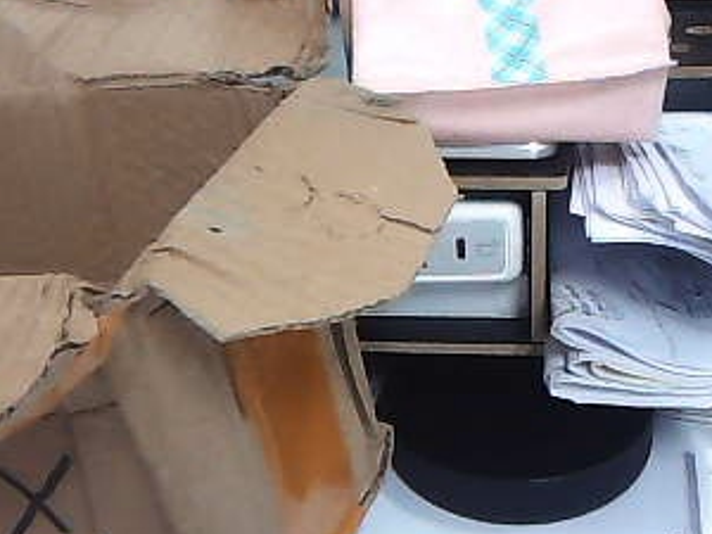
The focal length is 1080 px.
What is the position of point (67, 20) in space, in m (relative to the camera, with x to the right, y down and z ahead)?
(-0.097, -0.083, 0.362)

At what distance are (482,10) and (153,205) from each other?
125mm

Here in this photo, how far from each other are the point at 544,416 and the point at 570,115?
110mm

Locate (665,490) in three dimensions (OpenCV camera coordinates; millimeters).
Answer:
(109, 78, 381)

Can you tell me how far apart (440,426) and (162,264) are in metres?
0.178

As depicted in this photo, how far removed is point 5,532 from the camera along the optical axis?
0.297 metres

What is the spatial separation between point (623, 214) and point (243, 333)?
0.152 m

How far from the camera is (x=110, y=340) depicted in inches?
8.62

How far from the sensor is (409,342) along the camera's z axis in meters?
0.396

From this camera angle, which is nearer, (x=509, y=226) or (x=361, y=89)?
(x=361, y=89)

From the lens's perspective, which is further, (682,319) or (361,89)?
(682,319)

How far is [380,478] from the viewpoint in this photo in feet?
1.228

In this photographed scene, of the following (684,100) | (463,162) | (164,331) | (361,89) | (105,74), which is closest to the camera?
(164,331)

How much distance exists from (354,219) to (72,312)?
2.81 inches

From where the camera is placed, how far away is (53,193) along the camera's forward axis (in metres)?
0.357

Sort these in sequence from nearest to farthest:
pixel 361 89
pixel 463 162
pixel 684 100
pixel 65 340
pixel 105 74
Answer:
1. pixel 65 340
2. pixel 361 89
3. pixel 105 74
4. pixel 463 162
5. pixel 684 100

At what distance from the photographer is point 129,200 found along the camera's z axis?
1.150ft

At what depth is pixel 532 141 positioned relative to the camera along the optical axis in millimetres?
355

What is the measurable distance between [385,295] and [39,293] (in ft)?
0.247

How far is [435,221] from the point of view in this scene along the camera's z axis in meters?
0.266

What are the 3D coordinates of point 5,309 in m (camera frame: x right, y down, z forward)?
(-0.075, 0.009, 0.235)

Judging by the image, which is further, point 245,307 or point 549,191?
point 549,191

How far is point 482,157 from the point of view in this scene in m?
0.368
